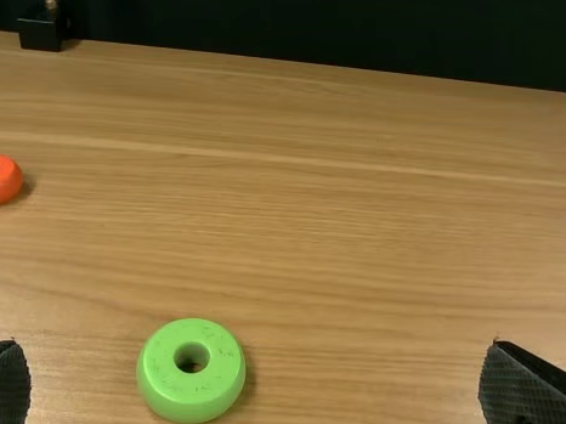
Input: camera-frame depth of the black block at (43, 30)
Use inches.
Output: It's about 20.2 inches away.
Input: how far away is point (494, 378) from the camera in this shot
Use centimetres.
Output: I'd say 9.3 centimetres.
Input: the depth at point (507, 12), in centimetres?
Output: It's roughly 60.3 centimetres from the lens.
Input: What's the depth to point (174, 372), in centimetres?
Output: Point (174, 372) sits about 22.2 centimetres away.
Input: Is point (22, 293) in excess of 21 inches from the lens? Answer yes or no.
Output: no
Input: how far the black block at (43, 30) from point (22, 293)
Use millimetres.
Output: 375 millimetres
